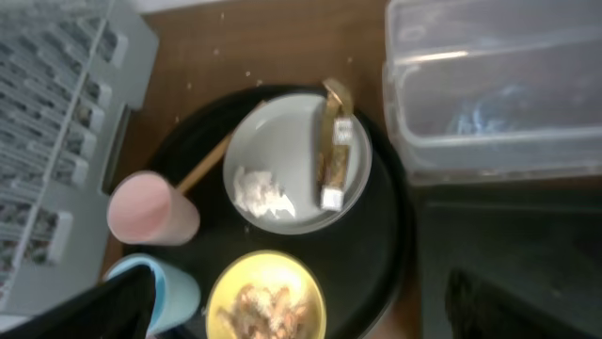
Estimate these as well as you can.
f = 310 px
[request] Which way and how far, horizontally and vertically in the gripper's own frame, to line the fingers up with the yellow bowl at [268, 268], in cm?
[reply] 3.4 centimetres to the left / 16.6 centimetres down
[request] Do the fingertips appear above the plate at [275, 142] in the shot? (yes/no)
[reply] no
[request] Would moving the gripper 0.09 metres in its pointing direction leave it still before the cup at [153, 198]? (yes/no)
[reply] yes
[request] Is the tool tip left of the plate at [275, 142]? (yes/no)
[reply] no
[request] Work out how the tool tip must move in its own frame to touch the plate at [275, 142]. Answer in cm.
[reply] 3.4 centimetres to the left / 7.0 centimetres down / 32.3 centimetres forward
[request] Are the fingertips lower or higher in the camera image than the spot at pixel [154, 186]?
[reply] lower
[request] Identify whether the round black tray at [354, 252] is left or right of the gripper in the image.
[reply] right
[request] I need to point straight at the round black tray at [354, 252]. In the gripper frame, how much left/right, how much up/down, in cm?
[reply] 6.2 centimetres to the right / 15.9 centimetres down
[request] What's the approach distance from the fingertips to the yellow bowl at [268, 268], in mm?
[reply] ~185 millimetres
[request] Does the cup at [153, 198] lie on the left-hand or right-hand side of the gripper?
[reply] left
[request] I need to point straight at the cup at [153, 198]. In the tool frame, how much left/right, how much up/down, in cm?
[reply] 16.8 centimetres to the left / 10.5 centimetres down
